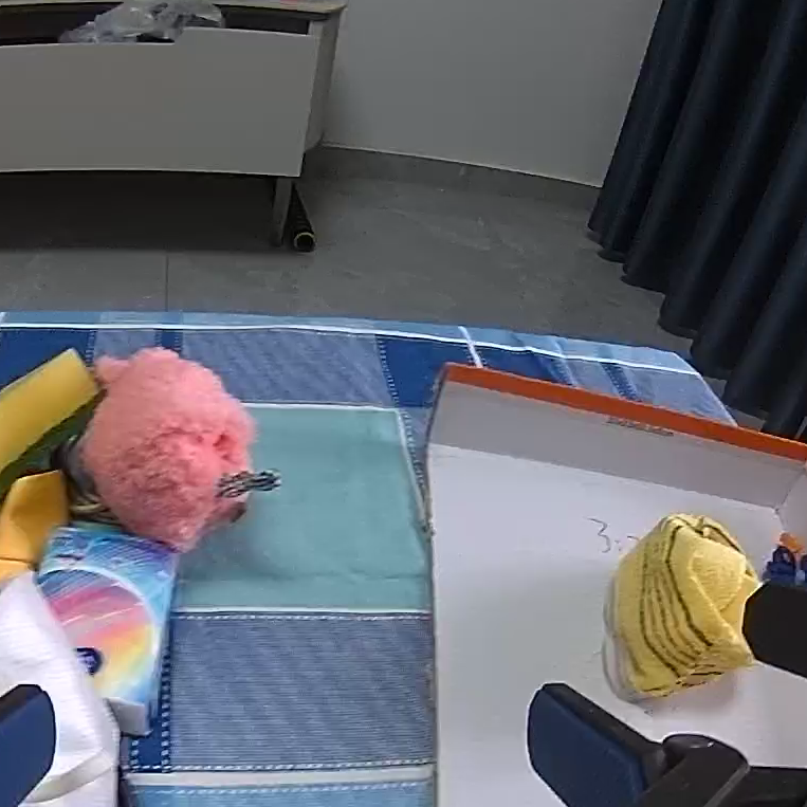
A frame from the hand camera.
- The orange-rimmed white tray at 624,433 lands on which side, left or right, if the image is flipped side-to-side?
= left
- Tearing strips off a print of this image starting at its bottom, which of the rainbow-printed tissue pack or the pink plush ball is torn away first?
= the rainbow-printed tissue pack
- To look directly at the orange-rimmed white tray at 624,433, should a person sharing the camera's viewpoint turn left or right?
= right
